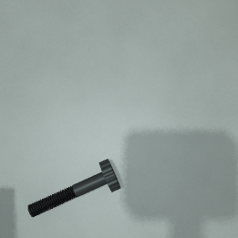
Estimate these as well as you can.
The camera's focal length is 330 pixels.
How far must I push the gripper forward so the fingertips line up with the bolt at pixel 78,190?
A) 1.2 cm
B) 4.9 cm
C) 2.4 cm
B)
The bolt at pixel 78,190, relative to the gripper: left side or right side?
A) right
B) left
B)
